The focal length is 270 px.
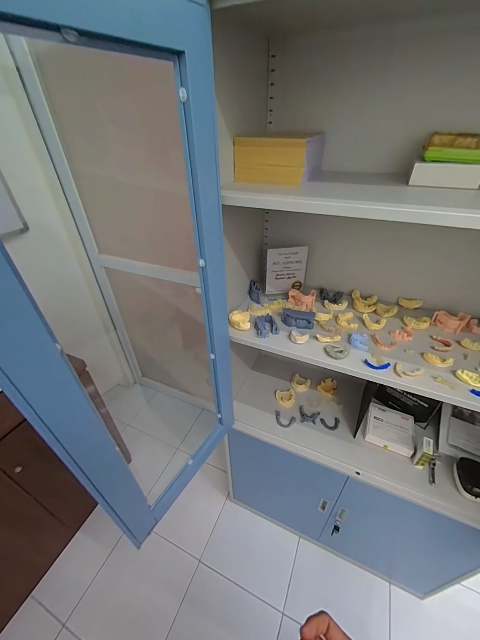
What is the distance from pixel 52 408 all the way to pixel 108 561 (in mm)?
1236

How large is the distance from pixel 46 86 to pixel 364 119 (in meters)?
1.17

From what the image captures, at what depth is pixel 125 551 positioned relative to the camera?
1.25 meters

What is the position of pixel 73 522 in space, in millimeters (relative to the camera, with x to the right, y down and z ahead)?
(-791, 962, 1284)

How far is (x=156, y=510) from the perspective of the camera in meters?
0.74

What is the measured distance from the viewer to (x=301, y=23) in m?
0.59

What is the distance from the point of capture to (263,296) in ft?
2.97

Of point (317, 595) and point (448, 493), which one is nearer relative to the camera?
point (448, 493)

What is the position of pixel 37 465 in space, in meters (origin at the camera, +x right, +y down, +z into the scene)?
(-0.773, 0.556, 1.033)

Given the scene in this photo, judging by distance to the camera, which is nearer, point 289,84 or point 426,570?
point 289,84

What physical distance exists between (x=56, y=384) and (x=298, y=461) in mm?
1158

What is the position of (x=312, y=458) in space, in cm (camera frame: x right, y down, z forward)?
(24.8, 47.3, 92.0)

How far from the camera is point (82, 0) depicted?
0.28 meters

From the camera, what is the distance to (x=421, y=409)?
91.9 cm

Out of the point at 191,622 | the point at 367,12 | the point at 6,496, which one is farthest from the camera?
the point at 191,622

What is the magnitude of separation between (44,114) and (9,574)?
185.1 cm

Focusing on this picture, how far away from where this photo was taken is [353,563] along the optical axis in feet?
3.77

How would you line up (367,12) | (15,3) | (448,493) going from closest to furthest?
(15,3)
(367,12)
(448,493)

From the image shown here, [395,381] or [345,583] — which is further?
[345,583]

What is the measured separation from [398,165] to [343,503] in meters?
1.30

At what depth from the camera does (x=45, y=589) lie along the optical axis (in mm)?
1171

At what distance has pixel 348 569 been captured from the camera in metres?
1.15

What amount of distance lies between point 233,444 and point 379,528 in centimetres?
70.3
